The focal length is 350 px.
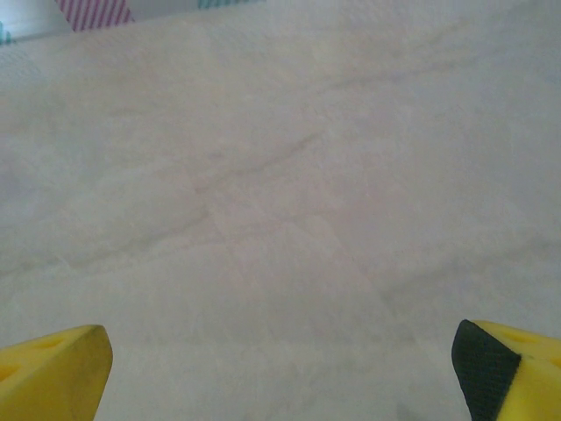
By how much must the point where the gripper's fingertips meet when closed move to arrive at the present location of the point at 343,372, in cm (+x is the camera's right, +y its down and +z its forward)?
(2.8, 3.7, 6.1)

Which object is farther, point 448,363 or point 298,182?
point 298,182

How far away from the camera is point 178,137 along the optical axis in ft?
0.894

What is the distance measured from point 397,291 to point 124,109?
276 mm

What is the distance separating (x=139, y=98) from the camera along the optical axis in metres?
0.316

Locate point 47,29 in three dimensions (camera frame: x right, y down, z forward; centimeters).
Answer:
(-30.2, -24.1, 45.0)

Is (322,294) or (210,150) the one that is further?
(210,150)

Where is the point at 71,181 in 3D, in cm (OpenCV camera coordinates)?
(-15.8, -2.4, 26.4)

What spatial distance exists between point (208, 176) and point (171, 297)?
0.089m

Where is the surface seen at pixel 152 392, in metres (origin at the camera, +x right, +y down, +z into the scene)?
(-0.059, 0.086, 0.162)

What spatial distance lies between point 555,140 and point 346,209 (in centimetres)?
13.6

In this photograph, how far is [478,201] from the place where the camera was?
193mm

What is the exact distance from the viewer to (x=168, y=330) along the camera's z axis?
17.9cm

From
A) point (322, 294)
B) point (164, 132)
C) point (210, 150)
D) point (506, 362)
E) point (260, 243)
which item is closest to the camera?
point (506, 362)

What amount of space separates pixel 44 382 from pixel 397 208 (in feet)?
0.588

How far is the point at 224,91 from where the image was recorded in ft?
0.982

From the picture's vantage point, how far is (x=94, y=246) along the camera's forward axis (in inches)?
8.71

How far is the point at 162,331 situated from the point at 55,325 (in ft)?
0.215

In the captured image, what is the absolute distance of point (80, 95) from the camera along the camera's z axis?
0.339m

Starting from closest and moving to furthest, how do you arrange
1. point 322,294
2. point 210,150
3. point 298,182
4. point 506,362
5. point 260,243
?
point 506,362, point 322,294, point 260,243, point 298,182, point 210,150

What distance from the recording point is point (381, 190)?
20.9 centimetres

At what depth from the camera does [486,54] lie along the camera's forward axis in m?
0.269

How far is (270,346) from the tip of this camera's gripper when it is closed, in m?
0.079

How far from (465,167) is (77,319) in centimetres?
24.3

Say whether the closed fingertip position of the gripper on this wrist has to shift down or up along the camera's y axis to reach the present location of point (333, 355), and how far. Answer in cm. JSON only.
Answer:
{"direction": "down", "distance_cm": 3.1}

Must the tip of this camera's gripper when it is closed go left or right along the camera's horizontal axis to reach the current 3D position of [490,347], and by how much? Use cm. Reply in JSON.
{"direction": "right", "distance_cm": 4.8}

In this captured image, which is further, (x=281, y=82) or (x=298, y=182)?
(x=281, y=82)
